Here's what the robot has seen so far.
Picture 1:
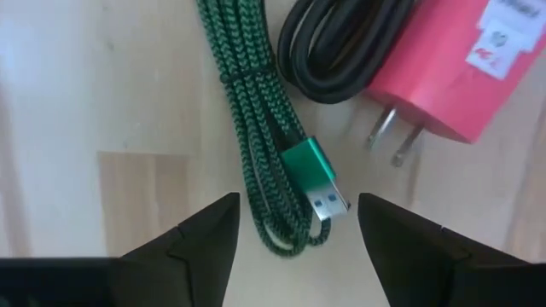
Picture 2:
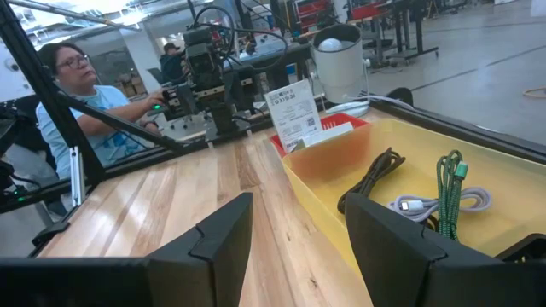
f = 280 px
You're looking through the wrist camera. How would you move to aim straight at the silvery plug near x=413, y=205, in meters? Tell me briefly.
Slide 0.134m right and 0.093m down.
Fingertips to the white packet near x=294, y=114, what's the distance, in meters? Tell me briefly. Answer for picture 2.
0.403m away.
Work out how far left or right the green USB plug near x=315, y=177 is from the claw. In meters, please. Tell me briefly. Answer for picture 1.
I'd say 0.004m right.
